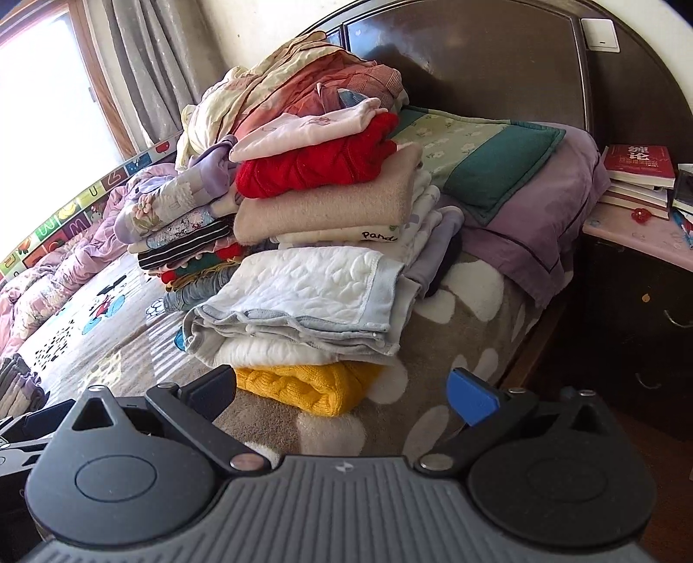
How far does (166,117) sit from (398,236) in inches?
70.54

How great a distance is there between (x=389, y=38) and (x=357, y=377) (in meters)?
0.928

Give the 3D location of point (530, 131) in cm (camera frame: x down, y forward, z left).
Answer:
(-27.7, 43.5, -32.3)

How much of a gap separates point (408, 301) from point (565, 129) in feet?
1.526

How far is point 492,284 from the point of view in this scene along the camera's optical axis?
1.272ft

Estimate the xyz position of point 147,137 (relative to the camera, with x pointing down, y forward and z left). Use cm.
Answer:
(-89.2, 144.7, 111.6)

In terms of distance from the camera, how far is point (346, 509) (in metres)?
0.045

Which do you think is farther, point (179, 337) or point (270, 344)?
point (179, 337)

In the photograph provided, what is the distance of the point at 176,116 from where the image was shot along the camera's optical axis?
1499mm

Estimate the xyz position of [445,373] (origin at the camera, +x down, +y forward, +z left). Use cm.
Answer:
(9.2, 34.9, -11.8)

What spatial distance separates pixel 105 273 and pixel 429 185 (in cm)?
131.4

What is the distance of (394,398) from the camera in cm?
32.2

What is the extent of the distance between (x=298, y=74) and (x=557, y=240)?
67.6cm

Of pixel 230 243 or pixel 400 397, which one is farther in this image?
pixel 230 243

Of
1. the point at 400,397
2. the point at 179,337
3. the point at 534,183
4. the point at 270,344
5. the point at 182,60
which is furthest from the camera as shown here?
the point at 182,60

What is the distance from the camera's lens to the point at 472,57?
0.570 meters

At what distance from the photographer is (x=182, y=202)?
0.415m

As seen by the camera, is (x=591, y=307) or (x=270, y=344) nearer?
(x=270, y=344)

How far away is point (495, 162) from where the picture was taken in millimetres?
447

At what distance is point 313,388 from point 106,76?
207.3cm

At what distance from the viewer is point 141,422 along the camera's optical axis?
70 millimetres

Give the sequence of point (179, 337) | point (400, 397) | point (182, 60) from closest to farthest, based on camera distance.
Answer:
point (400, 397)
point (179, 337)
point (182, 60)

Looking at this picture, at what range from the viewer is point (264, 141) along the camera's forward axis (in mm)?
339
